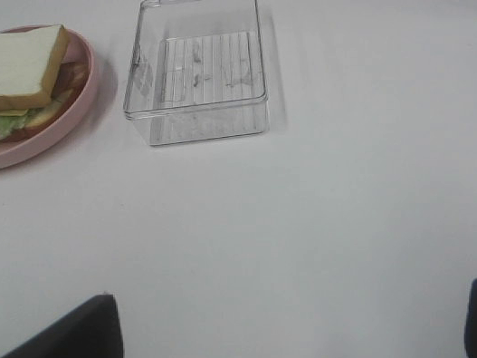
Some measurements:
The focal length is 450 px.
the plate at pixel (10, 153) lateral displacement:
0.246 metres left.
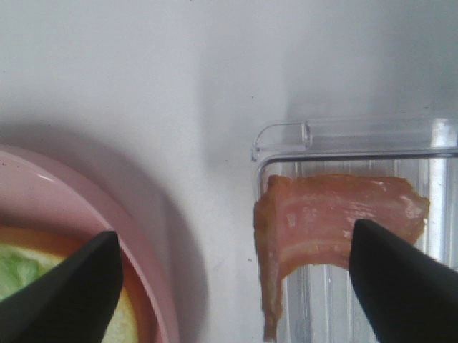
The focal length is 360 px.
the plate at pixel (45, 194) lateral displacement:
0.100 metres left.
